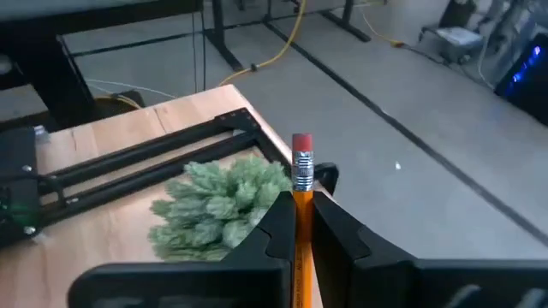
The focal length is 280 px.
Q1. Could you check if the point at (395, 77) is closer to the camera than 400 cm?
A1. yep

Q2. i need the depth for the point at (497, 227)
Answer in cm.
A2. 138.5

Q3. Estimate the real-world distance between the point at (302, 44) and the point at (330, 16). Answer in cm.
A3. 72.0

